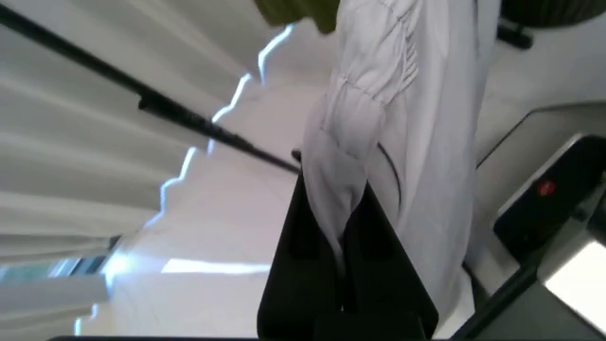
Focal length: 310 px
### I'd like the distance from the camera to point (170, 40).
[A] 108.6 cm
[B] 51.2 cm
A

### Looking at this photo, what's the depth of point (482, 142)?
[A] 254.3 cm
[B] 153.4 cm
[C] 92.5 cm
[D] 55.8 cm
C

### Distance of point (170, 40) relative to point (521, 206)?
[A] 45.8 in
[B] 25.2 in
A

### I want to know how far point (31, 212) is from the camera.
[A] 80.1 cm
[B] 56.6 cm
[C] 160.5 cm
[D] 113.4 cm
D

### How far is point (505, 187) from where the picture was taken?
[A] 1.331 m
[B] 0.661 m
B

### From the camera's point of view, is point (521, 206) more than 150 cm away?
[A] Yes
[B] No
B

